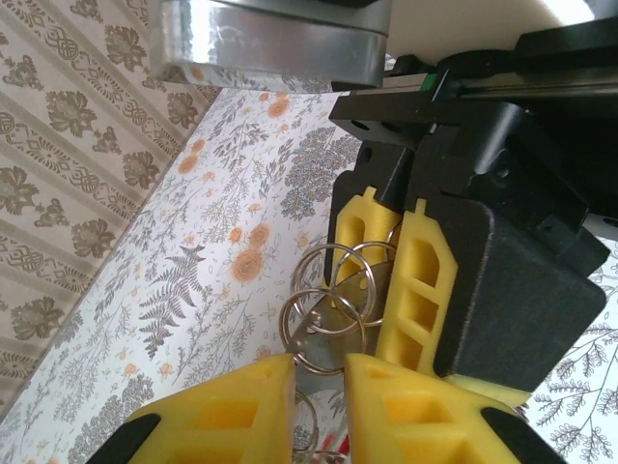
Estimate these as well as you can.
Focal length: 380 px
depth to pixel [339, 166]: 0.488 m
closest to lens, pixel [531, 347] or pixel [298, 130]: pixel [531, 347]
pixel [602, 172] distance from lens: 0.081 m
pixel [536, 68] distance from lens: 0.077 m
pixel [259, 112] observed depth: 0.631 m
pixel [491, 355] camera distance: 0.083 m
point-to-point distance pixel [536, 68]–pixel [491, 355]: 0.062 m
